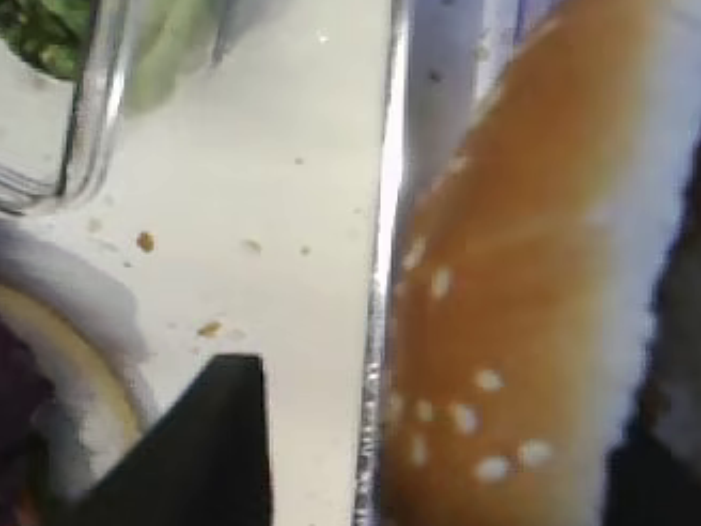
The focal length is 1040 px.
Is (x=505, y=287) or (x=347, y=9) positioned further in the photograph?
(x=347, y=9)

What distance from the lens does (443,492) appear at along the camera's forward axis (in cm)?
8.4

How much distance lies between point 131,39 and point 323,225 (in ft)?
0.22

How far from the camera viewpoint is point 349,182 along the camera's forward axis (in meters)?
0.19

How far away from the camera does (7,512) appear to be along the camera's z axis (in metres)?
0.20

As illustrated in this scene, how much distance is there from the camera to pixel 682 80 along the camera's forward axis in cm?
8.8

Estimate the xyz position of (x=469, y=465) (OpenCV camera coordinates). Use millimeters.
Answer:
(9, 15, 83)

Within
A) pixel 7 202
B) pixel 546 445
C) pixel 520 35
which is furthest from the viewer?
pixel 520 35

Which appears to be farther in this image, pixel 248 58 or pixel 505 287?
pixel 248 58

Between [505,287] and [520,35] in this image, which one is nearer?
[505,287]

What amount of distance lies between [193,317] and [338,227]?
39 mm

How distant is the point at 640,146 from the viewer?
0.09 m

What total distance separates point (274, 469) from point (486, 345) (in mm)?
146

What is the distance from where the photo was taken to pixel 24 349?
8.00 inches

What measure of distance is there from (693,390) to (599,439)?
3.1 cm

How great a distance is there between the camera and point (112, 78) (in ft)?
0.45

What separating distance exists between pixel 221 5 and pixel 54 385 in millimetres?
79

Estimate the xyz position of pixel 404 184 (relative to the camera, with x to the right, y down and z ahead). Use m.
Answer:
(0.010, -0.014, 0.187)

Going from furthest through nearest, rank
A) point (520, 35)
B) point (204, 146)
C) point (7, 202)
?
point (204, 146) → point (520, 35) → point (7, 202)

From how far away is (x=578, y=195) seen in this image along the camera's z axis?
0.08 metres

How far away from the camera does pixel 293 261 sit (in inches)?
7.89

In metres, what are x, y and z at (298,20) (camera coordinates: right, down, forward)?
(-0.009, -0.042, 0.180)

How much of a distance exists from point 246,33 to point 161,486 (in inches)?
4.33
